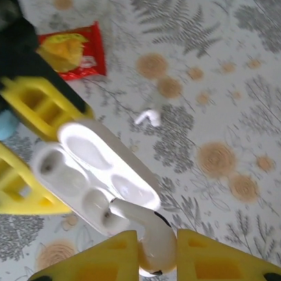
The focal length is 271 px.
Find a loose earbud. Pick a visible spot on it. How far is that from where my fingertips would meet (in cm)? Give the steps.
Where the fingertips would meet: at (156, 244), depth ≈ 9.3 cm
Loose earbud: at (150, 118), depth ≈ 31.0 cm
Ahead = object depth - fingertip depth = 31.0 - 9.3 = 21.7 cm
Right of the fingertips ≈ -0.5 cm
Down from the fingertips ≈ -6.3 cm
Total distance = √(ahead² + right² + down²) = √(21.7² + (-0.5)² + (-6.3)²) = 22.6 cm
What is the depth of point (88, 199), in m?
0.135
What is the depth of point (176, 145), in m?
0.307
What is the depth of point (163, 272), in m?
0.085
